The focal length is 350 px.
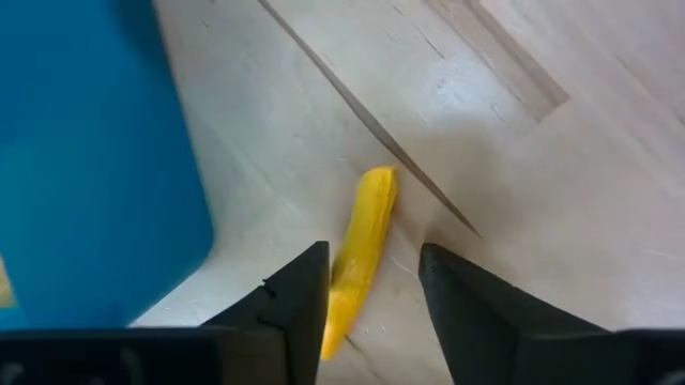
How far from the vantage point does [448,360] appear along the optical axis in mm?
86

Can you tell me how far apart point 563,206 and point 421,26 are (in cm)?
6.7

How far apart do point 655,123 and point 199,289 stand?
0.502 feet

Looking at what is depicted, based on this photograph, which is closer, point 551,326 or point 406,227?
point 551,326

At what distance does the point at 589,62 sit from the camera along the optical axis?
0.306ft

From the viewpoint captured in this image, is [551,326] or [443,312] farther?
[443,312]

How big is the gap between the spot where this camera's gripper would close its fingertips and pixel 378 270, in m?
0.007

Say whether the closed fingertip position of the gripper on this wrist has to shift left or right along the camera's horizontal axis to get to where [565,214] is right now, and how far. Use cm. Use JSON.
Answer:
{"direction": "right", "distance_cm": 5.4}

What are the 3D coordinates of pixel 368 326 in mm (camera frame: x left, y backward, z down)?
(-8, -117, 44)

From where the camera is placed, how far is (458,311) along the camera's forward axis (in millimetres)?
79

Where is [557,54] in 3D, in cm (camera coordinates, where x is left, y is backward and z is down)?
(-5.8, -9.4, -3.9)

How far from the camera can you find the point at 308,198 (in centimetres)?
11.5

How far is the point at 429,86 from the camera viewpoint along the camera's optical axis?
103mm

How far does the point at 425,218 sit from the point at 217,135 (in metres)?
0.075

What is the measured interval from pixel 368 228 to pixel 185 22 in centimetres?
9.2

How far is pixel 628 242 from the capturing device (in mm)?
98

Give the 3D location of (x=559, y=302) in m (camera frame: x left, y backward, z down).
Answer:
(-0.065, -0.104, 0.032)

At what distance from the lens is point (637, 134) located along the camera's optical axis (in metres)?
0.093

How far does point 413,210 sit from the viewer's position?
109mm

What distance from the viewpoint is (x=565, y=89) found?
3.75 inches

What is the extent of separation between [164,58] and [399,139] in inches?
3.34

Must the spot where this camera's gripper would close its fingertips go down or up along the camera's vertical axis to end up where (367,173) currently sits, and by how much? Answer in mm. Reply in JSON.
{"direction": "up", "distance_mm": 26}

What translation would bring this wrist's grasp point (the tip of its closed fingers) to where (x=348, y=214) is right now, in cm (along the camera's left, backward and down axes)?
(0.9, -0.3, -1.3)

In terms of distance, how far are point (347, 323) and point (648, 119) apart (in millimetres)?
103
